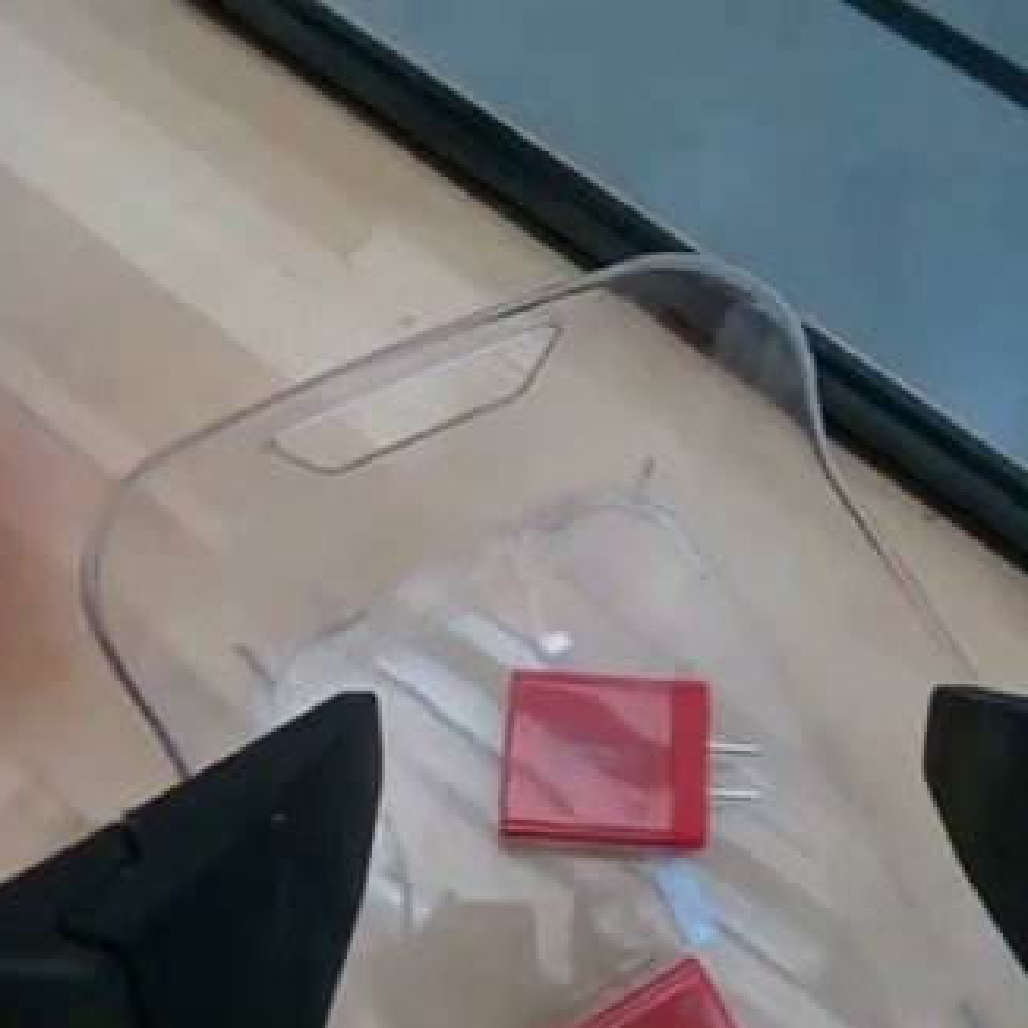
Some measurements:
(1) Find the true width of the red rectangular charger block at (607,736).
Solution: 5.4 centimeters wide.
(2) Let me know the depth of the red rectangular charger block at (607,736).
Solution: The camera is 27.9 centimeters from the red rectangular charger block at (607,736).
